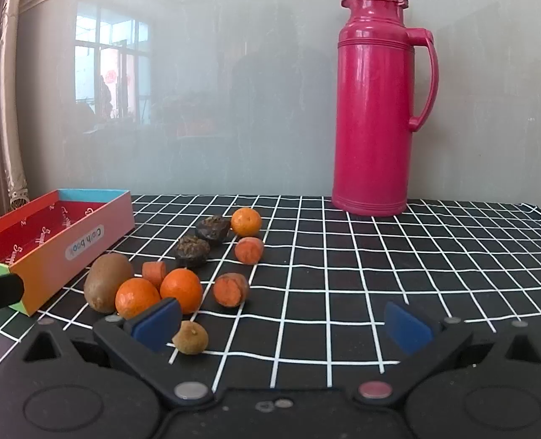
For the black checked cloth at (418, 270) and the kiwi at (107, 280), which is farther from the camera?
the black checked cloth
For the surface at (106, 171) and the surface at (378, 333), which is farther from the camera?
the surface at (106, 171)
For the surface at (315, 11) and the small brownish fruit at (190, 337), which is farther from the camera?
the surface at (315, 11)
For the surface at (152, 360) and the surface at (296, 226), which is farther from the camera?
the surface at (296, 226)
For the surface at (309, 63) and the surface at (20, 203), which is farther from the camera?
the surface at (20, 203)
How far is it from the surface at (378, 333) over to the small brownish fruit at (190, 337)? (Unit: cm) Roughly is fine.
15cm
